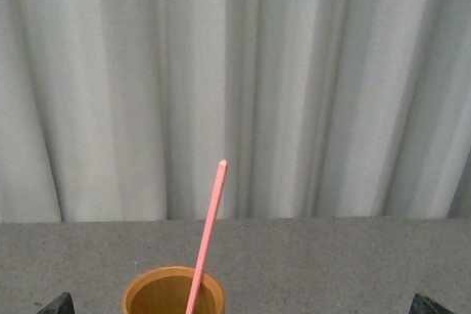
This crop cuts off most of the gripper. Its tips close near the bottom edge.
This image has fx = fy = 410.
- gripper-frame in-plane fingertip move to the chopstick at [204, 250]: Left: 5 millimeters / down: 124 millimeters.
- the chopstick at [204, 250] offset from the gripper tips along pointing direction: 198 millimeters.
